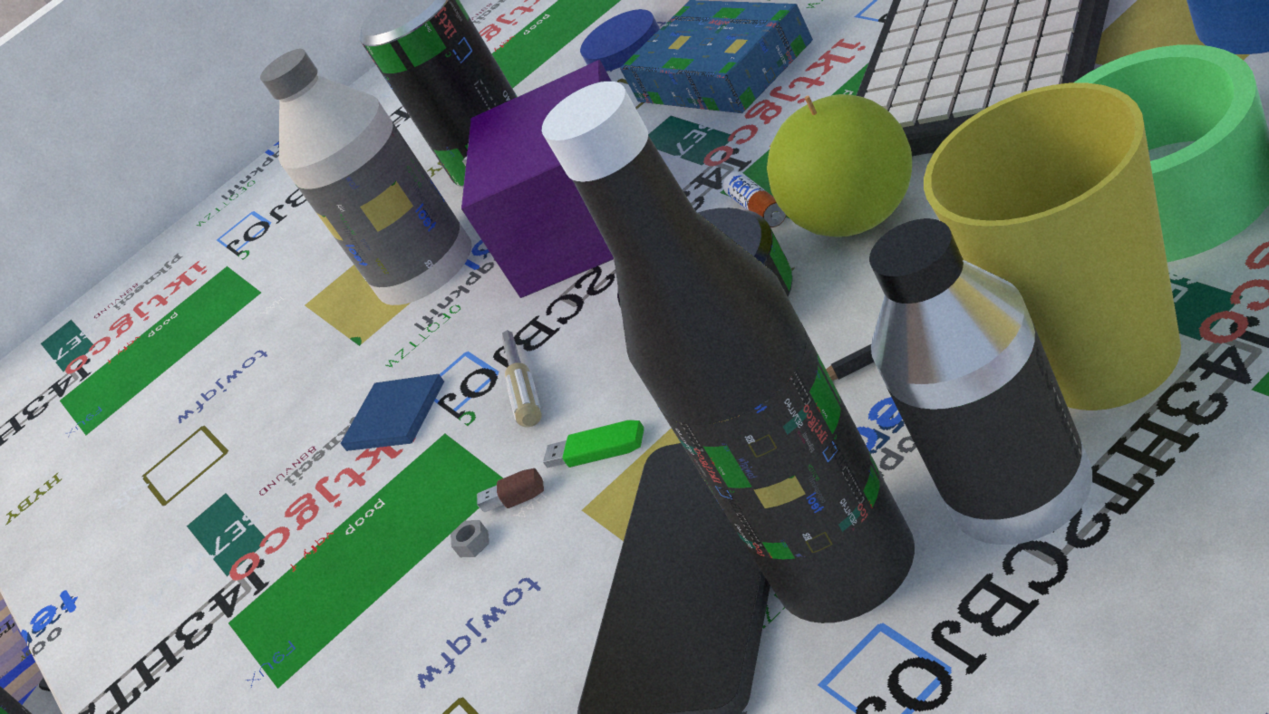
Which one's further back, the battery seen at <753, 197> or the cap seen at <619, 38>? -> The cap
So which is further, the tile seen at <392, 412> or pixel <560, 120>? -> The tile seen at <392, 412>
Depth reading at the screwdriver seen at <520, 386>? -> 79.7cm
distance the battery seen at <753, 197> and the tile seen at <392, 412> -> 22.9cm
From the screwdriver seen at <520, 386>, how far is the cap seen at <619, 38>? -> 35.0cm
